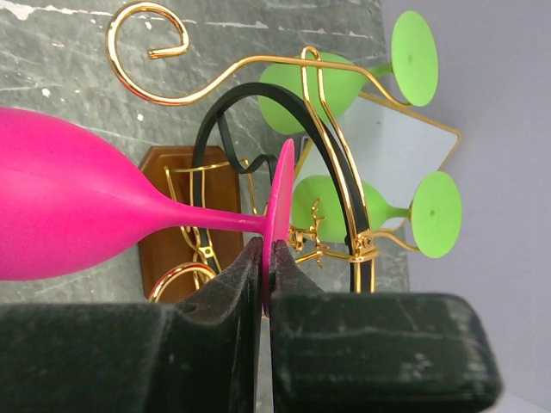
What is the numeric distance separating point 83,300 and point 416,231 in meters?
0.358

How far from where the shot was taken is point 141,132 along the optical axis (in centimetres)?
40.6

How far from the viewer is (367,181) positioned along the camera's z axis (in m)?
0.523

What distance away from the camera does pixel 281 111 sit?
35.7 centimetres

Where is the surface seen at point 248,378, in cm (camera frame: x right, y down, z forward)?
(-0.7, 3.6, 7.0)

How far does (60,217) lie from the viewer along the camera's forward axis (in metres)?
0.126

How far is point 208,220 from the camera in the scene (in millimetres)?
146

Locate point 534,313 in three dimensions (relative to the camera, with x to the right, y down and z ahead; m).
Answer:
(0.400, 0.174, 0.530)

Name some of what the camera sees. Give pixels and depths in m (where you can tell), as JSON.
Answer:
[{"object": "rack", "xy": [331, 155], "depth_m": 0.212}, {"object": "pink wine glass", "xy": [77, 215]}]

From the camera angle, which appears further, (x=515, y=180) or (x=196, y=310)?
(x=515, y=180)

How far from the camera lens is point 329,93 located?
32.4 cm

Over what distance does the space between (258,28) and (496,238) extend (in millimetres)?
506

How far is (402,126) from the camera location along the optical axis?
48.4 cm

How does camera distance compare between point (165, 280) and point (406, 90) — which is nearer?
point (406, 90)

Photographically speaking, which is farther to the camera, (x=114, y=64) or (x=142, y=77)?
(x=142, y=77)

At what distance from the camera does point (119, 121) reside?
392mm

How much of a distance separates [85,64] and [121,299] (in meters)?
0.272

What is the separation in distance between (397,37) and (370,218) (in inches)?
6.54
